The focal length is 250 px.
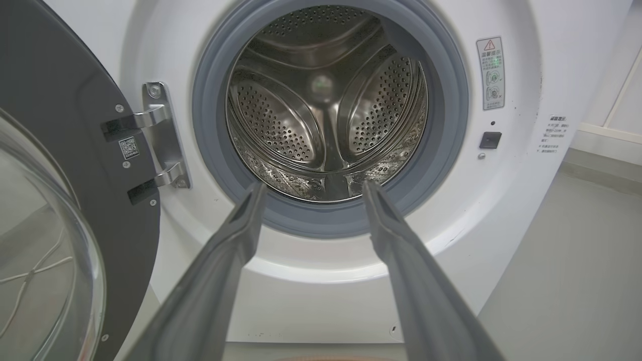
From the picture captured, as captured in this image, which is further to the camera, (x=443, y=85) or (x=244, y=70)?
(x=244, y=70)

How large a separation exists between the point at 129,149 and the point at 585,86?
50.4 cm

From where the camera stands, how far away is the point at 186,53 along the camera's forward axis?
0.270 meters

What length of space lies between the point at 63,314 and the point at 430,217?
439mm

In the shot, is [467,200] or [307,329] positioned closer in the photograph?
[467,200]

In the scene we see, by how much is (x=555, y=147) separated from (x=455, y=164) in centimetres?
11.8

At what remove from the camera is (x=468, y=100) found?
0.963 ft

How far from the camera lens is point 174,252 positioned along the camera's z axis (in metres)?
0.386

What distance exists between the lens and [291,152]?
755 millimetres

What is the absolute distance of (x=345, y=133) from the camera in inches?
28.11

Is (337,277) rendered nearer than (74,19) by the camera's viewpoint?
No

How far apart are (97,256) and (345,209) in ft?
1.052

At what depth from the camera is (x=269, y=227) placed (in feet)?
1.278

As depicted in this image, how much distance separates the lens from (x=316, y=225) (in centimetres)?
38.7

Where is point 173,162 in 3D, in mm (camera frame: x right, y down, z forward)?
(-195, -16, 327)

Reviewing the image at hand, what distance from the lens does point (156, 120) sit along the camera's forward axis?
0.930ft

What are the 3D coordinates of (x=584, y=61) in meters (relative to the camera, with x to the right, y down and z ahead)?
(0.286, -0.121, 0.250)

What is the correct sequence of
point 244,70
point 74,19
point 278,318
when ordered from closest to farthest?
1. point 74,19
2. point 278,318
3. point 244,70

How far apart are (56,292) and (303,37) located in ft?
2.011

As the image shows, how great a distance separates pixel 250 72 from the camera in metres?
0.641

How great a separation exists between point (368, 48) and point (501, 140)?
41.6 centimetres

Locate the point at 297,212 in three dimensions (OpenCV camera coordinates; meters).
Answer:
(-0.038, 0.063, 0.410)

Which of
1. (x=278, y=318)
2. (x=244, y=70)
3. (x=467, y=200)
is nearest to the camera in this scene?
(x=467, y=200)
